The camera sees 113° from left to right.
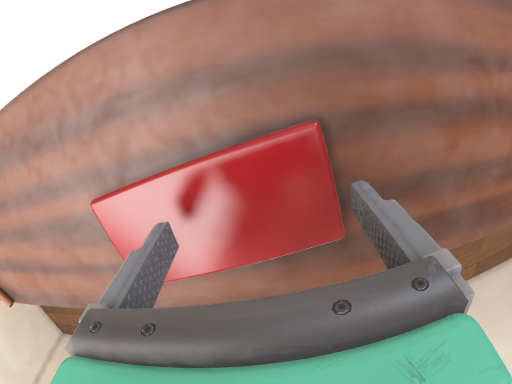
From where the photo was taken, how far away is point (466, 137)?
153 mm

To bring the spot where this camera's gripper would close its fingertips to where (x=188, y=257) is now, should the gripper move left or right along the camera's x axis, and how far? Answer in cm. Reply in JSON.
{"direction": "left", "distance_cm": 5.4}

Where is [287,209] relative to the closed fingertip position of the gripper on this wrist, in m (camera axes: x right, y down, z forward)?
(0.019, -0.004, 0.019)

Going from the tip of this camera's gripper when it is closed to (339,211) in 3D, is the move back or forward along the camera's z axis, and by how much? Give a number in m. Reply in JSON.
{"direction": "forward", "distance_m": 0.020}

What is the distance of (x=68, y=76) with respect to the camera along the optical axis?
5.50 inches

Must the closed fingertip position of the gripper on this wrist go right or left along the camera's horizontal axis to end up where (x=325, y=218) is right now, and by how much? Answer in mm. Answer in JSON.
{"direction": "right", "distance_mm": 46}

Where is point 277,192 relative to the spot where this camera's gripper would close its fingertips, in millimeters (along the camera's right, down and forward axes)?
(12, -15, 14)

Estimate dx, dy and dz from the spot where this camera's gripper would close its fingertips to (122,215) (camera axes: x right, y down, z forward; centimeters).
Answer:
(-10.2, 0.2, 2.4)

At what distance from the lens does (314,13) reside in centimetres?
12.7

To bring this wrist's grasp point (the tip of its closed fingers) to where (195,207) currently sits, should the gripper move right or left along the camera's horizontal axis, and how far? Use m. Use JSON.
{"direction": "left", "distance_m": 0.043}

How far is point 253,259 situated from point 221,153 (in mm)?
83

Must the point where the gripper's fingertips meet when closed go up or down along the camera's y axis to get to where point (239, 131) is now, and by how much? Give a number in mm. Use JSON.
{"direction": "up", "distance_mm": 53}

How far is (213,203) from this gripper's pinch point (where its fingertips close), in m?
0.04

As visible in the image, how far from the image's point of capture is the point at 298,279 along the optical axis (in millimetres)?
207

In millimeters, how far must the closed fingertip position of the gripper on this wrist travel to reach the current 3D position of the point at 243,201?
22

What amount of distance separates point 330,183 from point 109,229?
16.9 centimetres

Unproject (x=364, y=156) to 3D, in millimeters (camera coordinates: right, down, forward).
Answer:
(73, -24, 163)

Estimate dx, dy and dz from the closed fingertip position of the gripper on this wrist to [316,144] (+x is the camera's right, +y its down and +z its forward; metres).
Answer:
(0.035, -0.044, 0.001)

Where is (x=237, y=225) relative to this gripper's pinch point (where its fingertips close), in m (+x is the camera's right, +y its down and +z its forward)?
(-0.015, 0.008, 0.025)

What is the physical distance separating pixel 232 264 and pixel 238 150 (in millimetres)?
88
